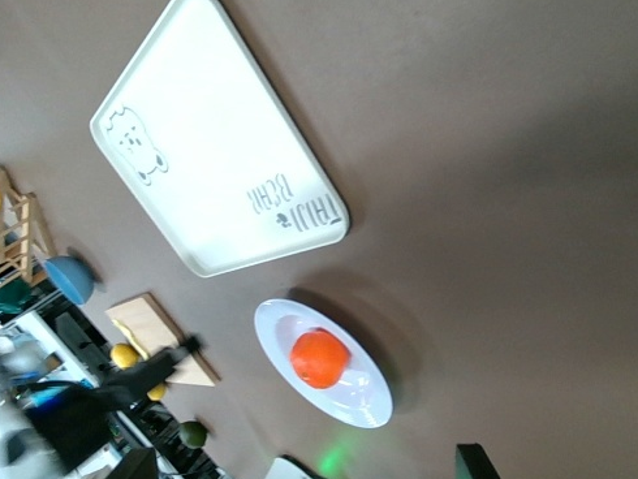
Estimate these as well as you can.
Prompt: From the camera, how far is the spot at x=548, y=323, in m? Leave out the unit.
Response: 0.411

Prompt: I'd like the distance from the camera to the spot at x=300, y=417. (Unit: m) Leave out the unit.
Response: 0.897

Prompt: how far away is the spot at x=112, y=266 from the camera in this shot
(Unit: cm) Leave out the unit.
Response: 107.4

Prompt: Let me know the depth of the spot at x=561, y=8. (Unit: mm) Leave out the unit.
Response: 282

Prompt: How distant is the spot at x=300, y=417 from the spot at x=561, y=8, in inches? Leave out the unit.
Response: 30.8

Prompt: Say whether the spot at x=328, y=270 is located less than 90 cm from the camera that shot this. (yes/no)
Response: yes

